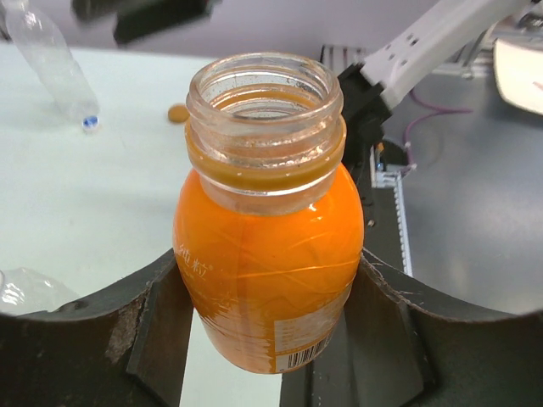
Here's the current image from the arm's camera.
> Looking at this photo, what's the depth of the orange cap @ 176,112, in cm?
59 cm
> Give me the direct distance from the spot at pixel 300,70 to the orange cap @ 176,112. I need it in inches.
22 in
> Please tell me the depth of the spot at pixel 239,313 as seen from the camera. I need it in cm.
10 cm
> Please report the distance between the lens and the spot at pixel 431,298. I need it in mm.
81 mm
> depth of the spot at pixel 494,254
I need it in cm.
46 cm
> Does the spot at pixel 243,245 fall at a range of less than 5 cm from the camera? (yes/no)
no
